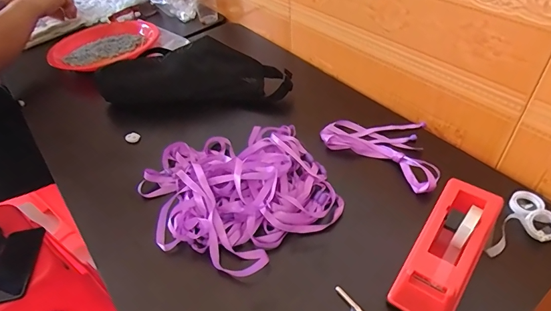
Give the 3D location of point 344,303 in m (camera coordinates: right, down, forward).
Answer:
(0.075, 0.160, 0.407)

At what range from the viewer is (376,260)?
443 mm

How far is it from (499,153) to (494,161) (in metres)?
0.016

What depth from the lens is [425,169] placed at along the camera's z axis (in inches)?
20.08

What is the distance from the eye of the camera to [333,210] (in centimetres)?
48.8

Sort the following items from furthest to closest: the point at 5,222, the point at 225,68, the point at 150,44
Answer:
the point at 5,222 → the point at 150,44 → the point at 225,68

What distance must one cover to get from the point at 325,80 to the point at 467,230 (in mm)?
497

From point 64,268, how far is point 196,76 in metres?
0.547

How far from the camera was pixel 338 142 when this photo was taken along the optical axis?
0.580 meters

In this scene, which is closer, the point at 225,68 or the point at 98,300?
the point at 225,68

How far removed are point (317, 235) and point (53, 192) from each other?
115.2 cm

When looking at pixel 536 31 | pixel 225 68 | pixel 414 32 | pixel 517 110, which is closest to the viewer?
pixel 536 31

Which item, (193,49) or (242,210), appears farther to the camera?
(193,49)

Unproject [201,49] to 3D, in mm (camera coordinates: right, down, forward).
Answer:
(-135, -192, 687)

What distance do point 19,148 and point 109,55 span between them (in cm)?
46.7

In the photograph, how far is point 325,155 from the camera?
592 mm

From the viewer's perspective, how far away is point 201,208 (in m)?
0.487

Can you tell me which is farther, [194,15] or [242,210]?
[194,15]

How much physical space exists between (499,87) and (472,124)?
81 millimetres

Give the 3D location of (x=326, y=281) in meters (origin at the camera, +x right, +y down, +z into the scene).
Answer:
(0.058, 0.142, 0.426)

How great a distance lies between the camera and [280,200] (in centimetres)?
48.6

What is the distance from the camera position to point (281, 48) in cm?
83.4

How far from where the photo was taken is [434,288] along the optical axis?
0.347 meters
